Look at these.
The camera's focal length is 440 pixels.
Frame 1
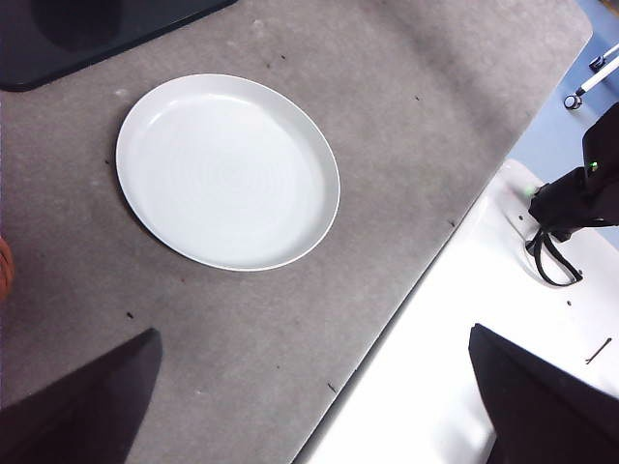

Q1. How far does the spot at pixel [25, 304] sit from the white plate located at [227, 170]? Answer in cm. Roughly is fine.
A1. 18

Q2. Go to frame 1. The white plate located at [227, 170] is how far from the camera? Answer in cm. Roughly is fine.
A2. 38

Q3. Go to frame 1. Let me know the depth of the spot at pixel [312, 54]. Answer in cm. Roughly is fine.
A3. 49

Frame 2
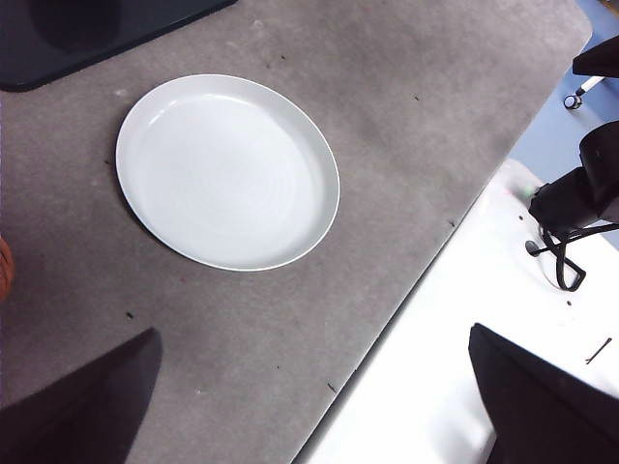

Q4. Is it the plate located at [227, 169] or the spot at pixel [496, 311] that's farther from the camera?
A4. spot at pixel [496, 311]

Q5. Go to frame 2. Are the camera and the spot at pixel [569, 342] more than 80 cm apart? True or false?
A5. false

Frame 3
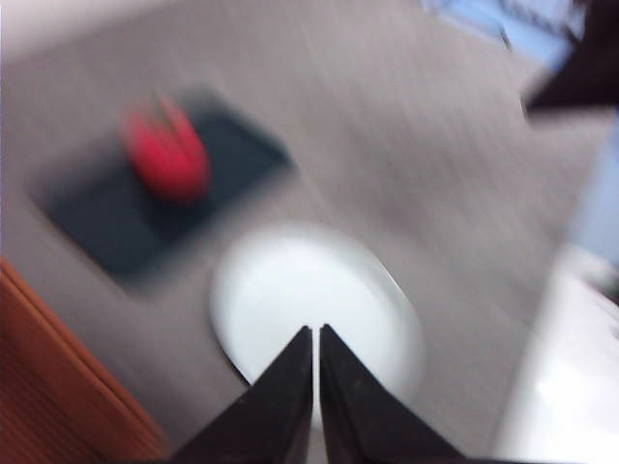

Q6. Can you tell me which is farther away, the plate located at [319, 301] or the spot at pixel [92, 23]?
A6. spot at pixel [92, 23]

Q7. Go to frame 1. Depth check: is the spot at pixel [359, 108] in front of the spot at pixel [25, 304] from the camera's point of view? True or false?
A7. false

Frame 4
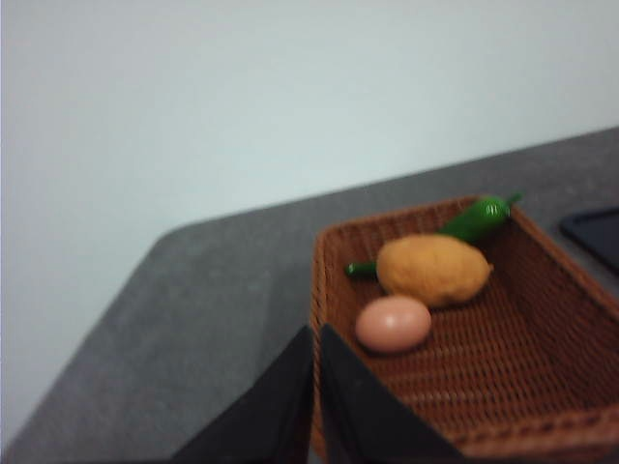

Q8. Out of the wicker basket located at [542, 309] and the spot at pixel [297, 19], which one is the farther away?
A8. spot at pixel [297, 19]

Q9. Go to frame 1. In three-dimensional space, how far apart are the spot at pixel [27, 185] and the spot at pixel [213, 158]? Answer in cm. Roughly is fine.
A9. 14

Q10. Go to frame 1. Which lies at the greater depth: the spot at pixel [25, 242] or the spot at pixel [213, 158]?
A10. spot at pixel [213, 158]

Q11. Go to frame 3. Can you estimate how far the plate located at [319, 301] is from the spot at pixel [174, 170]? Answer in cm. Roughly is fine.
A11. 22

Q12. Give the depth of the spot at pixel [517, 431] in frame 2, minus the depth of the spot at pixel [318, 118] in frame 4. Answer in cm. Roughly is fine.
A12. -61

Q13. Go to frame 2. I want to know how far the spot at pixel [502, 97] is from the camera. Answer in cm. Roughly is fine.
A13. 60

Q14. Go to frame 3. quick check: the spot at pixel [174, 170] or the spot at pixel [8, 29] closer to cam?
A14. spot at pixel [174, 170]

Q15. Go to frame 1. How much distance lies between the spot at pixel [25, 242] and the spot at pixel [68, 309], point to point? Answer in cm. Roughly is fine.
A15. 6

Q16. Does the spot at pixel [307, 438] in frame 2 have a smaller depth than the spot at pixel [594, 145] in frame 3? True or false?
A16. true

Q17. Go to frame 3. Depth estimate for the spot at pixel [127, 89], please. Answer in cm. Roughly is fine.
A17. 64

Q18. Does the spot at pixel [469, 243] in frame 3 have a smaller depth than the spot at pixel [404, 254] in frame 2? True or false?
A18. false

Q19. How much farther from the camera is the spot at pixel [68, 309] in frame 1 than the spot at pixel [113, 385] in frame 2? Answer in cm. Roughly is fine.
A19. 20

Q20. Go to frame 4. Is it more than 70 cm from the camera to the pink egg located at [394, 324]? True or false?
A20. false

